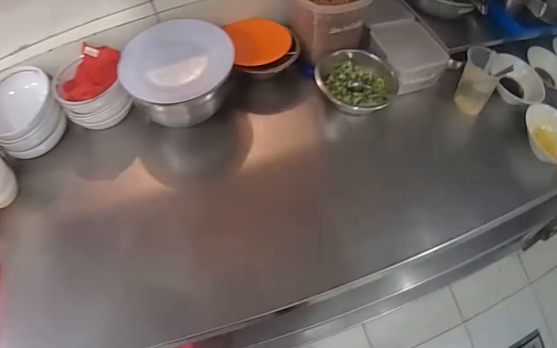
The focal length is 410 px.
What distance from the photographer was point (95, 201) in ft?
2.404

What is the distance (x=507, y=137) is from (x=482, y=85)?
0.461 feet

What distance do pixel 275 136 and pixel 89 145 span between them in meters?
0.399

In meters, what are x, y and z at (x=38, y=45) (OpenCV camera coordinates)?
(-0.500, -0.290, 0.743)

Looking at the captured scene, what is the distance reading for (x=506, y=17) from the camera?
902 millimetres

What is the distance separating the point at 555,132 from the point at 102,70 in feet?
3.220

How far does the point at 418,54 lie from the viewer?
0.845 meters

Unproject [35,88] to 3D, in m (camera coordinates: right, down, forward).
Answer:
(-0.480, -0.183, 0.710)

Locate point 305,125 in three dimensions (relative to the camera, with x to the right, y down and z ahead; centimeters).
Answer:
(5.7, -10.2, 85.7)

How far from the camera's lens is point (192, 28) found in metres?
0.760

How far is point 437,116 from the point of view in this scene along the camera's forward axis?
897 mm

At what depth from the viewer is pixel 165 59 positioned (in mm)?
743

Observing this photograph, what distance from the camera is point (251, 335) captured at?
0.923 meters

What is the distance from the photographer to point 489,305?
4.871ft

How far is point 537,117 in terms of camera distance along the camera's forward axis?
796 millimetres
